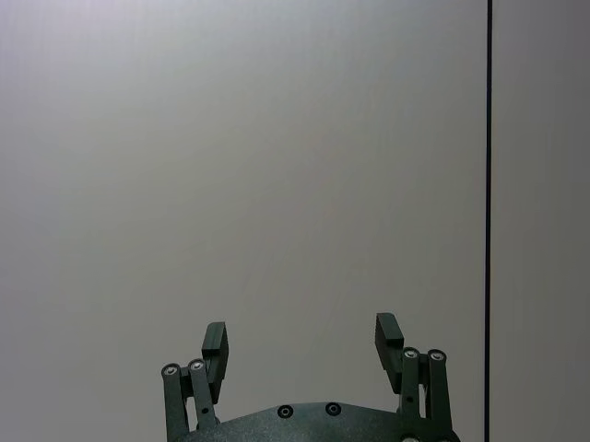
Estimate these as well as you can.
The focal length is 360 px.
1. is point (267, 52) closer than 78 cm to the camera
Yes
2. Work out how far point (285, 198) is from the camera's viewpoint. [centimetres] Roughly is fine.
~38 cm
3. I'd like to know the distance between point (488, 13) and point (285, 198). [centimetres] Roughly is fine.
~27 cm
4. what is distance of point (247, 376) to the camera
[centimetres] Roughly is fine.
~38 cm
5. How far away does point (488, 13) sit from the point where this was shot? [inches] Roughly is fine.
~14 in
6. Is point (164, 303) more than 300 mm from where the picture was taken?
Yes
